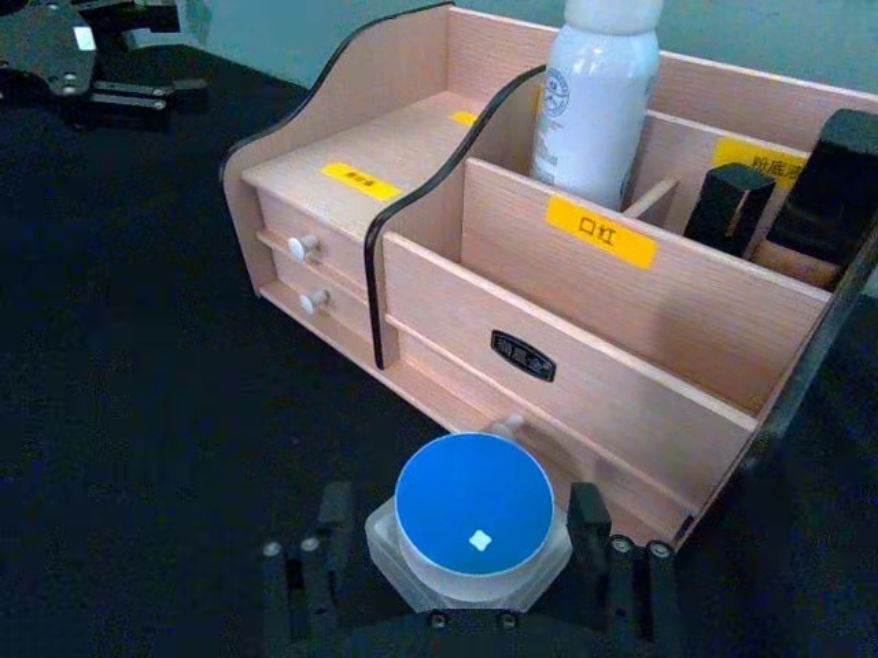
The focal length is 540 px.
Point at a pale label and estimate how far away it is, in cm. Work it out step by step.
Location: (593, 103)
Edge pixels: (543, 103), (643, 126)
Apparent size = √((643 − 543)² + (126 − 103)²) = 103 px
Physical size ≈ 4.4 cm
Depth = focal length × physical size / apparent size = 540 × 4.4 / 103 = 23.1 cm
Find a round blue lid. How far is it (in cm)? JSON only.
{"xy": [473, 501], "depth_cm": 17.9}
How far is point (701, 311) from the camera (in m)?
0.21
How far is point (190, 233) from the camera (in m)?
0.40
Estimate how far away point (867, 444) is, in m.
0.26
